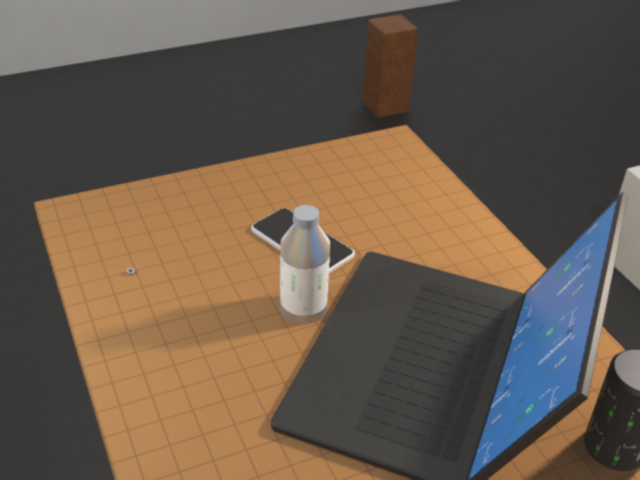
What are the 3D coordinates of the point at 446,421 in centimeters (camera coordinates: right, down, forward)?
(13.8, 19.8, 92.7)

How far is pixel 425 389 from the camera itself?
96.2 centimetres

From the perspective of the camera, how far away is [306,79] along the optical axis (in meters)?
3.534

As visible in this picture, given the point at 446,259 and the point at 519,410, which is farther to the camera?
the point at 446,259

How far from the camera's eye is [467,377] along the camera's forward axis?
38.55 inches

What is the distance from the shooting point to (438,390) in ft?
3.153

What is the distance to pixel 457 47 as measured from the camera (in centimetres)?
381.5

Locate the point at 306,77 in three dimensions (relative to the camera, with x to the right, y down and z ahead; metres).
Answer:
(-0.056, -0.678, 3.548)

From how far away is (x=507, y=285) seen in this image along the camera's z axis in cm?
112.5

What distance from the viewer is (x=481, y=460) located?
2.814 feet

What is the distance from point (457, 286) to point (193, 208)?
0.400 metres

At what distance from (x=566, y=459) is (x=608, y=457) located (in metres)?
0.044

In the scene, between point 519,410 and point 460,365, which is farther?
point 460,365

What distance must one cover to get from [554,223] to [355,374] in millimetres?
1990

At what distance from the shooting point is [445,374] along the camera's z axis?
0.981 meters

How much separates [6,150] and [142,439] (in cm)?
239.1

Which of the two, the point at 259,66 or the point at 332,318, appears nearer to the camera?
the point at 332,318
